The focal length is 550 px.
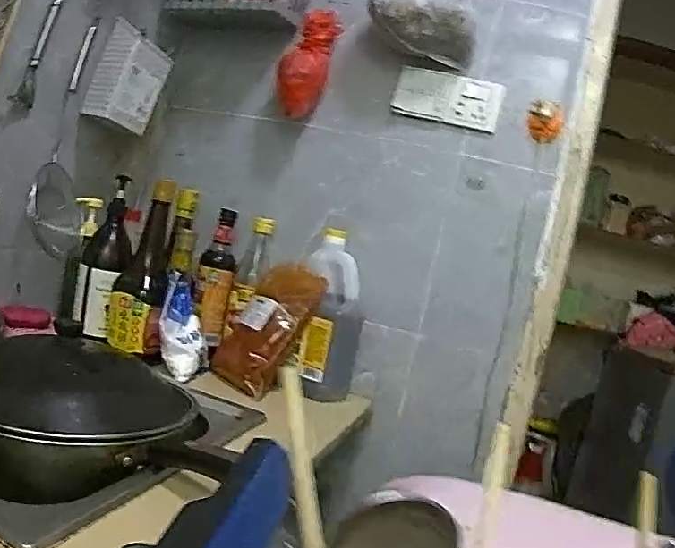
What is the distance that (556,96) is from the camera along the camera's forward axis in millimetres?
810

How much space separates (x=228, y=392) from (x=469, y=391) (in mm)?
375

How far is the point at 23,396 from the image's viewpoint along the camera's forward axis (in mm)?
441

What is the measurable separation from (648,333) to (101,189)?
171.3 centimetres

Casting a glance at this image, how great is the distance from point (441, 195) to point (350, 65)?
0.924 feet

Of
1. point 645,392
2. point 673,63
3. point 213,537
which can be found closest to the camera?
point 213,537

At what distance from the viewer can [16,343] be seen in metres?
0.52

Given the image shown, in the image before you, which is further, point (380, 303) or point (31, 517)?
point (380, 303)

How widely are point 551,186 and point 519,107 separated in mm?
141

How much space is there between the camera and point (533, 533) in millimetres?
441

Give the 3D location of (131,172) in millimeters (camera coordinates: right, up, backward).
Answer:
(-391, 185, -963)

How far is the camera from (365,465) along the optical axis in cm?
88.0

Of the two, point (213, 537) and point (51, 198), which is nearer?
point (213, 537)

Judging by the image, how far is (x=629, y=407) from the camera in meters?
1.25

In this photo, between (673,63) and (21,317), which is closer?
(21,317)

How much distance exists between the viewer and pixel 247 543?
9.2cm

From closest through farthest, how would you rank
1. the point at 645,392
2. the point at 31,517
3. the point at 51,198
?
the point at 31,517 < the point at 51,198 < the point at 645,392

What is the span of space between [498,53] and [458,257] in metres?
0.35

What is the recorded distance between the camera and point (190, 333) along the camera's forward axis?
783 mm

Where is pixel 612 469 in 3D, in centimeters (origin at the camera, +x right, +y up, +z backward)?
(70.9, -52.5, -125.4)

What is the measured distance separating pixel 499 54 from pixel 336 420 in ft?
2.07

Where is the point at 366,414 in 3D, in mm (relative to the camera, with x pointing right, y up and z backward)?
(41, -218, -841)

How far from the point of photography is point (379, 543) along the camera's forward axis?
0.15 meters
